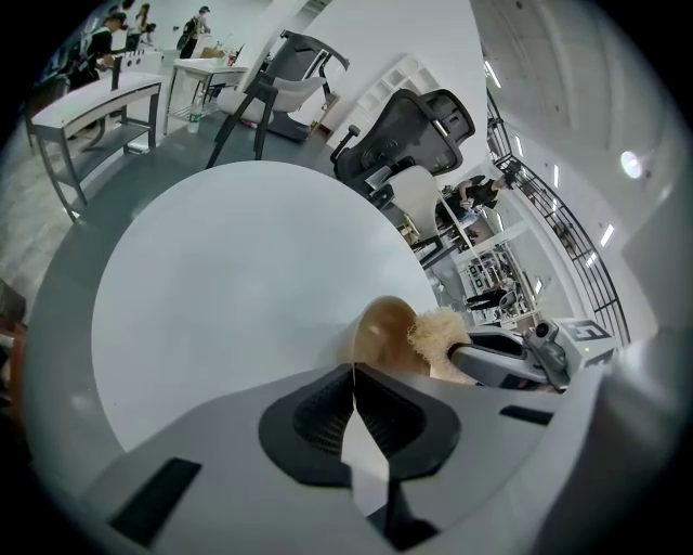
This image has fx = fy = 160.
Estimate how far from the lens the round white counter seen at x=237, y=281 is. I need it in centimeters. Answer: 12.8
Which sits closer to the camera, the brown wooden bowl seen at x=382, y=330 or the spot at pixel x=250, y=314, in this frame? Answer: spot at pixel x=250, y=314
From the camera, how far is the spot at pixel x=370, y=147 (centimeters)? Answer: 79.4
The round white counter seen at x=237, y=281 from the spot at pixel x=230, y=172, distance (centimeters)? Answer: 13.9
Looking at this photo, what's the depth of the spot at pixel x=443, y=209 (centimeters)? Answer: 160.1
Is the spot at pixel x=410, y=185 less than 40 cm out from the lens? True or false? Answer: false
